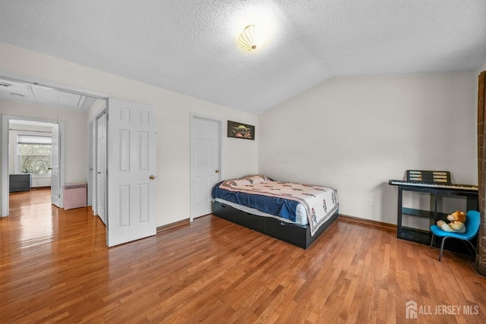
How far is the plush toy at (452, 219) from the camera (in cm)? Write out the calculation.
Edges: (436, 221), (465, 221)
Actual size ≈ 35.8 cm
Apparent size = 465 − 436 = 29 px
Focal length ≈ 190 px
Distance from the camera = focal length × actual size / apparent size = 190 × 35.8 / 29 = 234.6 cm
